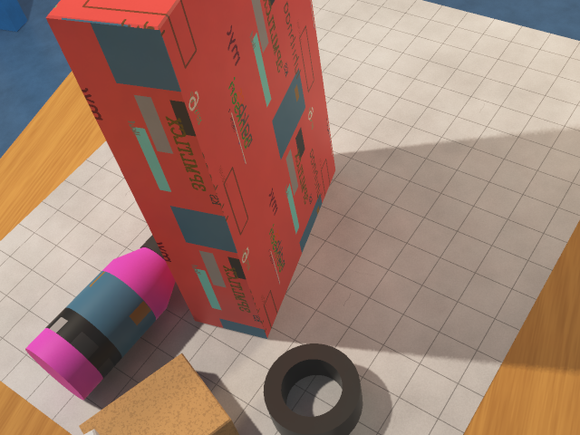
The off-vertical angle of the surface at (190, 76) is 0°.
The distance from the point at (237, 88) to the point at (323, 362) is 6.1 in.
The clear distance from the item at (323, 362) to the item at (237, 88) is 0.9 in.
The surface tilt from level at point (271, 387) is 0°.
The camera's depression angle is 51°.
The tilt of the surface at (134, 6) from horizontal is 0°.
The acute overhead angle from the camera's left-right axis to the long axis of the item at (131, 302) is 54°.
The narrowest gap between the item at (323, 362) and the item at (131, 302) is 3.0 in.
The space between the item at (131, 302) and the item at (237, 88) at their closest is 0.4 in.
